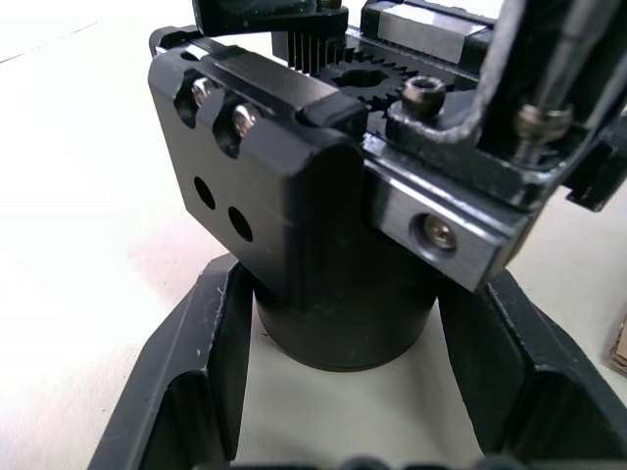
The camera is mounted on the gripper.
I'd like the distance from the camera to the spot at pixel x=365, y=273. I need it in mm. about 63 mm
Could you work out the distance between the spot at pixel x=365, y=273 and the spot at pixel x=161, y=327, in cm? about 4 cm
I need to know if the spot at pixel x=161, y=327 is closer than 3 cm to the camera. no
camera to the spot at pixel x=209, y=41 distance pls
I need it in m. about 0.07 m
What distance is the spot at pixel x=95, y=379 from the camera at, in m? about 0.09 m
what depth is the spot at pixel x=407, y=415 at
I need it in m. about 0.09 m
